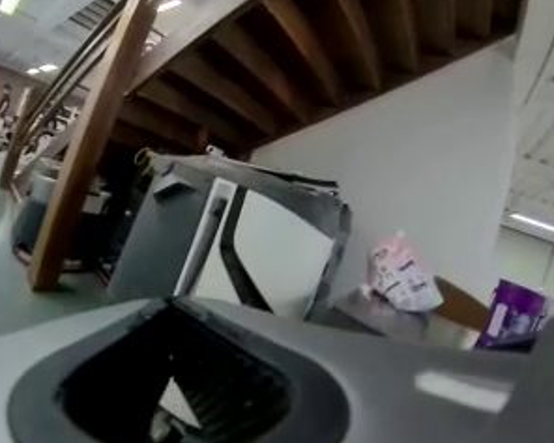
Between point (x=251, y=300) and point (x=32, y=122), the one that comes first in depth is point (x=251, y=300).
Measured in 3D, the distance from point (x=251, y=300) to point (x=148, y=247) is 39 cm.
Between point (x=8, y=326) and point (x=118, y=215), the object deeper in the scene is point (x=118, y=215).
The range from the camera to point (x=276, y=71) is 155 cm.
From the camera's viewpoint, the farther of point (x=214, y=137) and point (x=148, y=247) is point (x=214, y=137).
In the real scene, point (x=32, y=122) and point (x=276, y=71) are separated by 243 cm, point to point.
